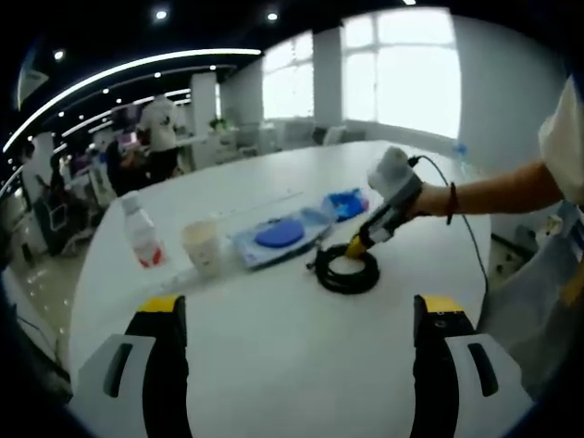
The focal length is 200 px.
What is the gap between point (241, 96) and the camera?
14.850 ft

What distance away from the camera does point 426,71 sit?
1349 mm

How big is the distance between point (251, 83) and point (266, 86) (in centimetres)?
68.2

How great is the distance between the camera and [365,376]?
0.526 feet

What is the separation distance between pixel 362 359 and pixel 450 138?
2348 mm

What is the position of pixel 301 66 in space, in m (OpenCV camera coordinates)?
(0.140, -2.708, 2.719)

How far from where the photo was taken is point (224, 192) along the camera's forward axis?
0.64 meters

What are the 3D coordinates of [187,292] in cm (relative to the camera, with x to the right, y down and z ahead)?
(-17.5, 12.2, 27.9)

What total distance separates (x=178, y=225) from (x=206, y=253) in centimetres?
24.9

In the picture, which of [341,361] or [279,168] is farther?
[279,168]

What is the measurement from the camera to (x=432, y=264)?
0.998 ft

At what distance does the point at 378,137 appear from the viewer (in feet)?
7.42

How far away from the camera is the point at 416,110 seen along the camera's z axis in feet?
5.59

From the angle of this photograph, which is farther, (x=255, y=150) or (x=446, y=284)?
(x=255, y=150)

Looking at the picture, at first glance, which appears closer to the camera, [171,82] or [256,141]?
[256,141]

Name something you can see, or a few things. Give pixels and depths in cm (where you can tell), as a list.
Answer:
- blue disc (280, 235): 39.6 cm
- plastic bottle (141, 233): 22.1 cm
- paper cup (201, 246): 27.3 cm
- small blue bag (346, 204): 49.9 cm
- black coiled cable (346, 272)
- white table (271, 368): 18.1 cm

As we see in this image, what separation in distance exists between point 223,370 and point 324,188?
0.57 meters

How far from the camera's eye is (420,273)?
29.0cm
